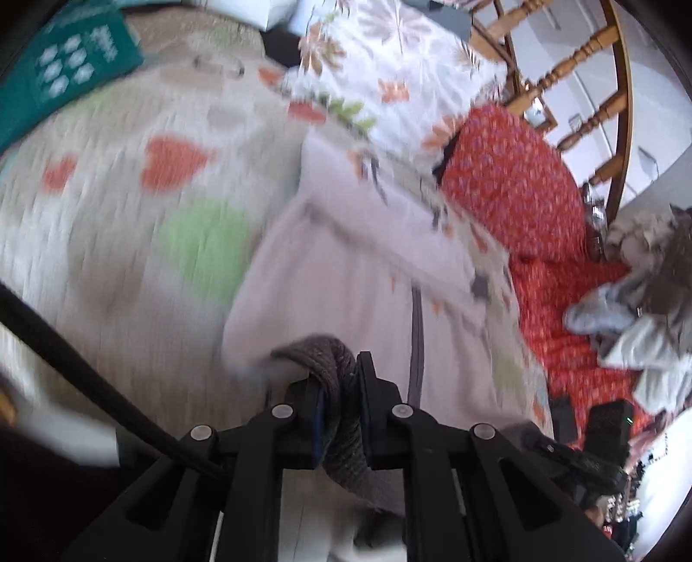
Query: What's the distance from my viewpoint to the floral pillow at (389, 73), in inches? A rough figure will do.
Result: 17 inches.
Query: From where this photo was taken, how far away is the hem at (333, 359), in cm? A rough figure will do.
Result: The hem at (333, 359) sits about 11 centimeters away.
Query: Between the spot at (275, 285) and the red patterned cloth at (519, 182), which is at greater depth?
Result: The red patterned cloth at (519, 182), it's more distant.
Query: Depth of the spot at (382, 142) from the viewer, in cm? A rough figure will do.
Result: 51 centimeters, roughly.
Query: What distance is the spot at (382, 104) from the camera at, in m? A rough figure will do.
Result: About 0.45 meters.
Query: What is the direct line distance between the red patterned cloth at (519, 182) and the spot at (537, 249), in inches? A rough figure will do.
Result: That's roughly 12 inches.
